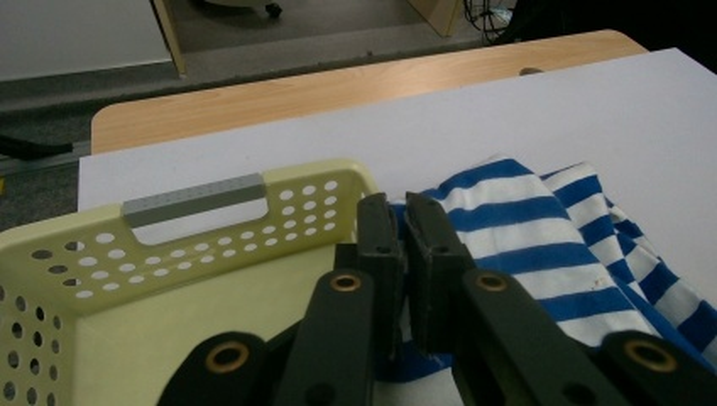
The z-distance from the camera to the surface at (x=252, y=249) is 0.266 m.
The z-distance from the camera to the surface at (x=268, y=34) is 1.538 m.
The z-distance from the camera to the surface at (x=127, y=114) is 0.388 m.
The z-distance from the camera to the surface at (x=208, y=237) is 0.240 m.
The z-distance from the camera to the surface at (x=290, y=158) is 0.348 m.
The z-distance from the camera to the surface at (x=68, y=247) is 0.203 m.
